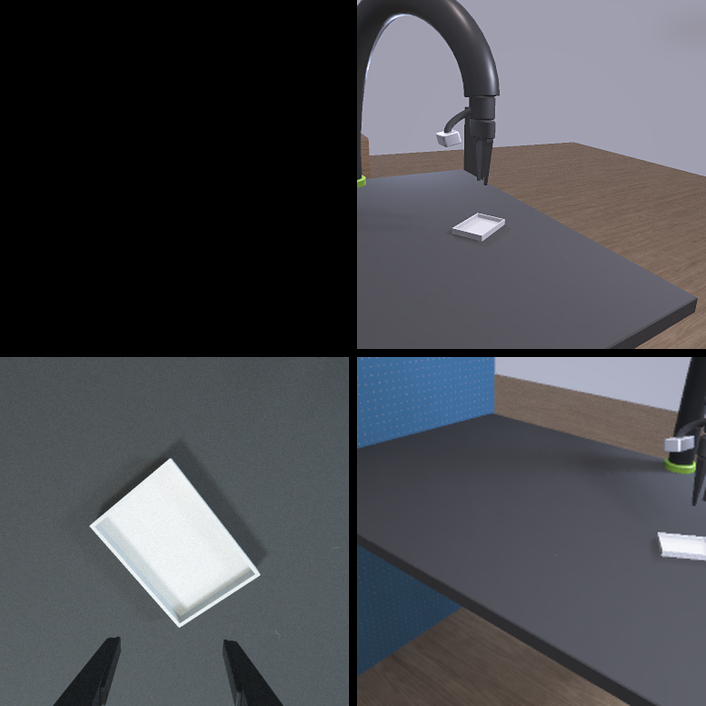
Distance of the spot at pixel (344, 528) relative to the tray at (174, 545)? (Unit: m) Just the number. 0.118
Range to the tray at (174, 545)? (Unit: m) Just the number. 0.192
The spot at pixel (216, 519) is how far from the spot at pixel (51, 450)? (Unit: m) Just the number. 0.123
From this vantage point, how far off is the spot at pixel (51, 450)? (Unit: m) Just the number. 0.183
